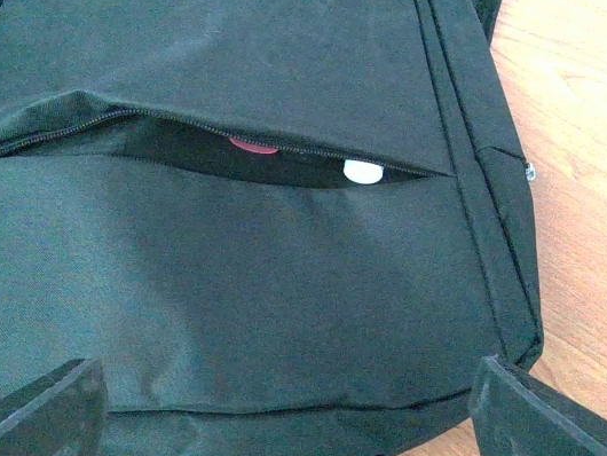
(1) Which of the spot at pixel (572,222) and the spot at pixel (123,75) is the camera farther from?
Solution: spot at pixel (572,222)
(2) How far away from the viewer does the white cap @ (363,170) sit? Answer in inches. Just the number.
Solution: 8.7
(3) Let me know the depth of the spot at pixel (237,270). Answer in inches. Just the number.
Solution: 7.6
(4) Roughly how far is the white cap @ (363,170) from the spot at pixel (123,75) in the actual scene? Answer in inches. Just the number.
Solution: 4.7
